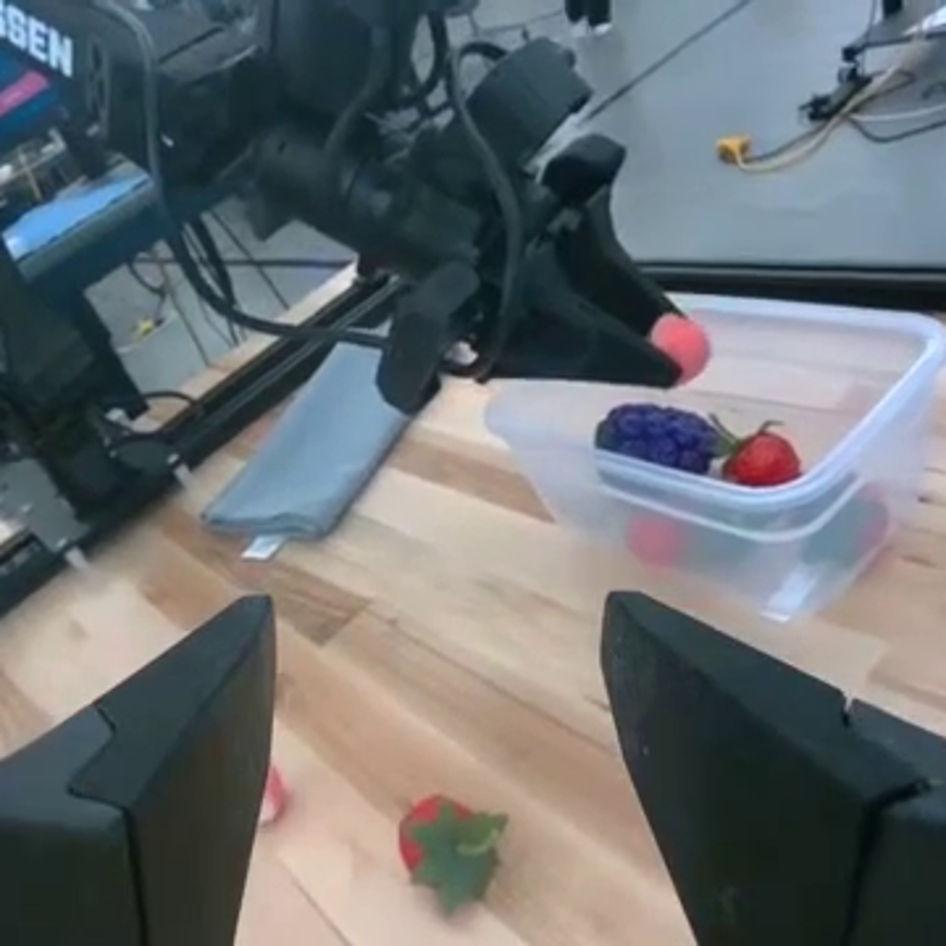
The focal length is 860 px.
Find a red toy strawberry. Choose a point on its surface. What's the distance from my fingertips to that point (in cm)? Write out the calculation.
Where the fingertips would meet: pixel (444, 622), depth ≈ 10.9 cm
Red toy strawberry: pixel (448, 836), depth ≈ 31.6 cm
Forward = object depth − fingertip depth = 31.6 − 10.9 = 20.7 cm
Right of the fingertips ≈ 2.2 cm
Down from the fingertips ≈ 11.5 cm
Total distance = √(forward² + right² + down²) = √(20.7² + 2.2² + 11.5²) = 23.8 cm
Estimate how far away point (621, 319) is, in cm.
38.1
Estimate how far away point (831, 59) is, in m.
3.306
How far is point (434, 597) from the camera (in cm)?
46.6
